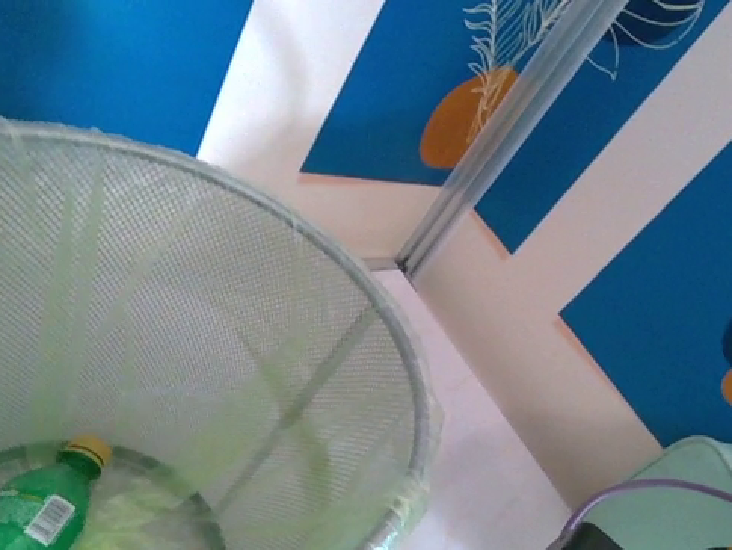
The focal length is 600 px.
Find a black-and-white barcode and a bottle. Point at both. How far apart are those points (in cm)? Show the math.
Black-and-white barcode: pixel (56, 512), depth ≈ 38.7 cm
Bottle: pixel (26, 528), depth ≈ 36.7 cm
Difference across the image ≈ 0.7 cm
Depth difference = 38.7 − 36.7 = 2.0 cm
Straight-line distance = √(difference across the image² + depth difference²) = √(0.7² + 2.0²) = 2.1 cm
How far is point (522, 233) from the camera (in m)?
0.843
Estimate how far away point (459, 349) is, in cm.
85.9
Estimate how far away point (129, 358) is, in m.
0.404
